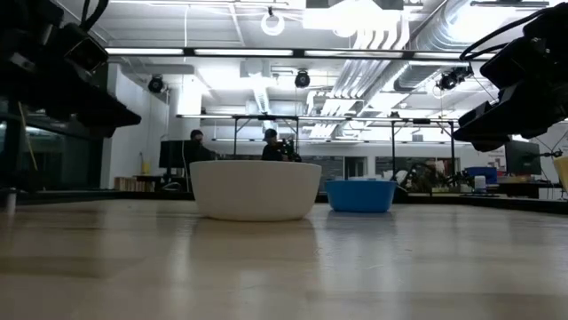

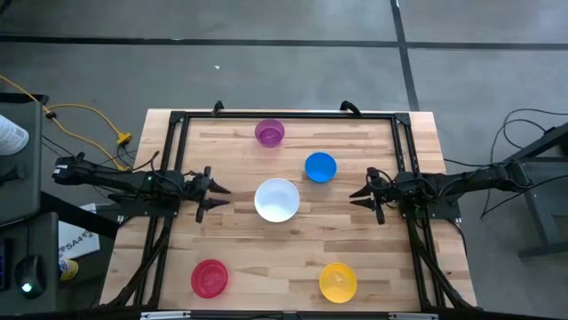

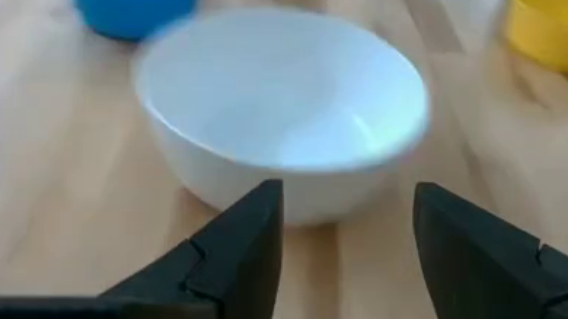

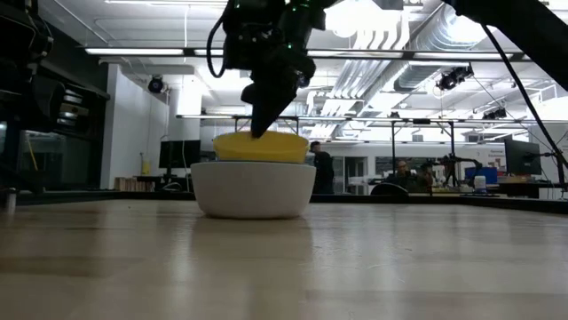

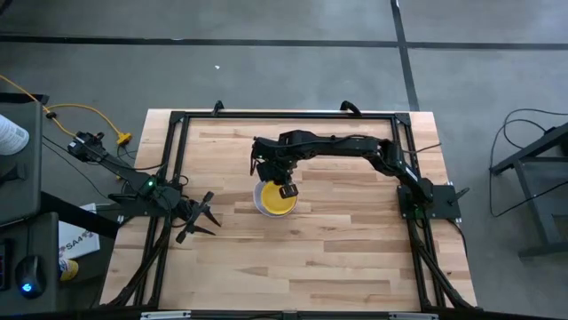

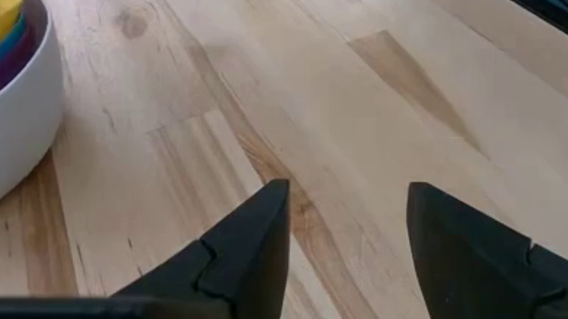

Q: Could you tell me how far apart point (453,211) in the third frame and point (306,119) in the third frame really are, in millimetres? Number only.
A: 238
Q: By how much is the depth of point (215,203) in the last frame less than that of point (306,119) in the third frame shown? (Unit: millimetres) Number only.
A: 97
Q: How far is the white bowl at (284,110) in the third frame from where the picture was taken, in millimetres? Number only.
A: 324
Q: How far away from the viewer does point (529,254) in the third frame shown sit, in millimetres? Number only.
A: 70
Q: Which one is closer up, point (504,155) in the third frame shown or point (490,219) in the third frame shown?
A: point (490,219) in the third frame shown
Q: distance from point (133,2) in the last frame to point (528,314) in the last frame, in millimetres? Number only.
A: 352
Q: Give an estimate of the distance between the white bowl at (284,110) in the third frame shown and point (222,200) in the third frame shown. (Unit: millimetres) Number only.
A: 113
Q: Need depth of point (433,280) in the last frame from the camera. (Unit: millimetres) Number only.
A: 90
